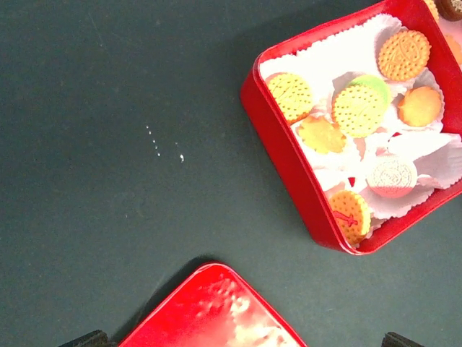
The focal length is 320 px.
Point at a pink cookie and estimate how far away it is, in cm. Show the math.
Position in the image: (392, 177)
Edge pixels: (373, 167), (413, 187)
Apparent size = √((413 − 373)² + (187 − 167)²) = 45 px
Actual size ≈ 4.3 cm
Depth = focal length × actual size ÷ apparent size = 320 × 4.3 ÷ 45 = 30.6 cm
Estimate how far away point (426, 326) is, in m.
0.31
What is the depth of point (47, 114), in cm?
26.3
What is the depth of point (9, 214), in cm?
25.0
